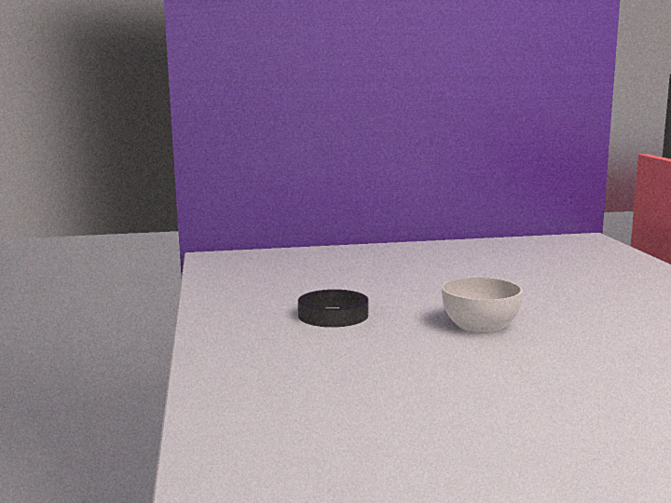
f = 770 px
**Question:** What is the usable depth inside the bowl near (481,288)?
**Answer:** 4.9 cm

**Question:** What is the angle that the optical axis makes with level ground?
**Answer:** 14°

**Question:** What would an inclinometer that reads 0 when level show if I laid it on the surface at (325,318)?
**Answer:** 90°

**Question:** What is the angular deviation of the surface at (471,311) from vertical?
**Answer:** 10°

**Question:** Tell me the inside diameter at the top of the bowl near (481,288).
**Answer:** 10.2 cm

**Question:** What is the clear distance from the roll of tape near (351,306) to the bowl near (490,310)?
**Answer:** 10.5 cm

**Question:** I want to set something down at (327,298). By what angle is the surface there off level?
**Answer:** 90°

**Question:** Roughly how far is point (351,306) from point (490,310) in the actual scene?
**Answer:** 19.2 cm

